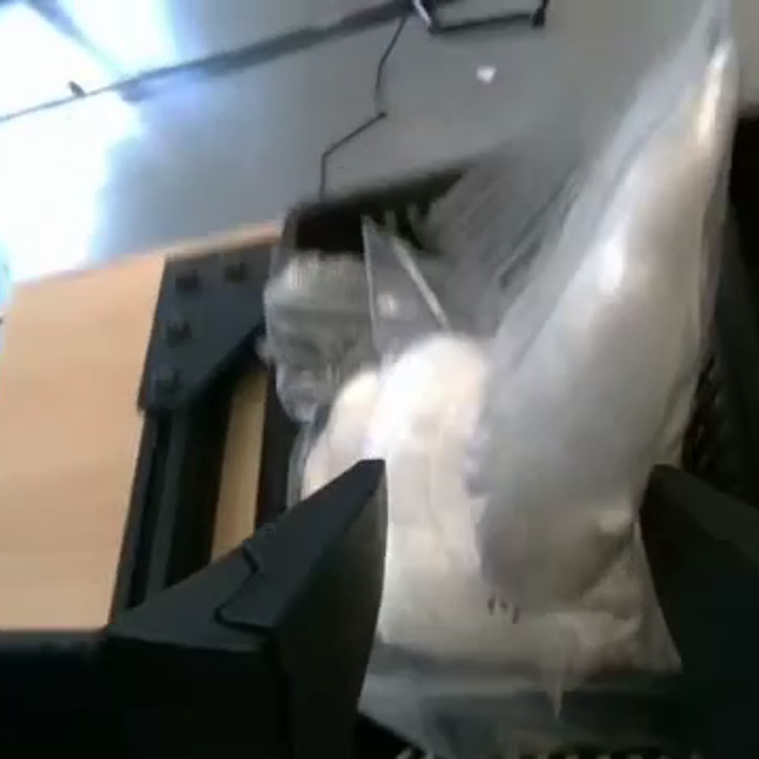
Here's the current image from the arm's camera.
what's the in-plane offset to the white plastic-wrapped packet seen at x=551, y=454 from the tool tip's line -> right: 0.005 m; up: 0.010 m
